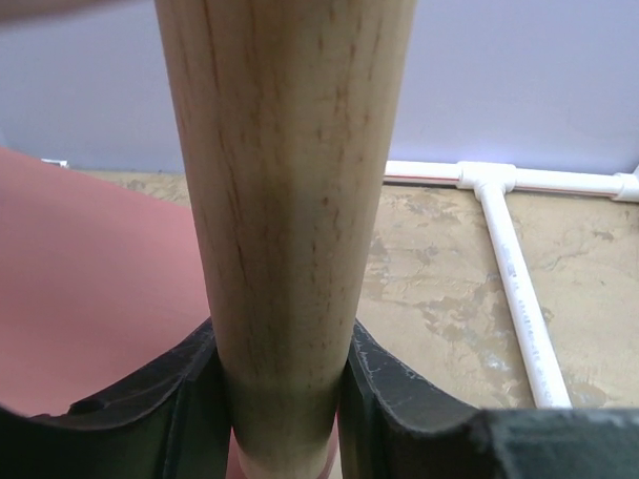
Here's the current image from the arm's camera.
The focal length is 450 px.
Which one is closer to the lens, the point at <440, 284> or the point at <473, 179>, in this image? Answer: Checking the point at <440, 284> against the point at <473, 179>, the one with less depth is the point at <440, 284>.
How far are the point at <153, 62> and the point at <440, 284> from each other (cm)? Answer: The point at <153, 62> and the point at <440, 284> are 38.1cm apart.
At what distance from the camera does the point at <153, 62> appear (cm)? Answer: The picture puts the point at <153, 62> at a depth of 48.0cm.
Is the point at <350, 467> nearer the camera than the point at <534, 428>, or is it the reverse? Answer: From the camera's viewpoint, the closer of the point at <350, 467> and the point at <534, 428> is the point at <534, 428>.
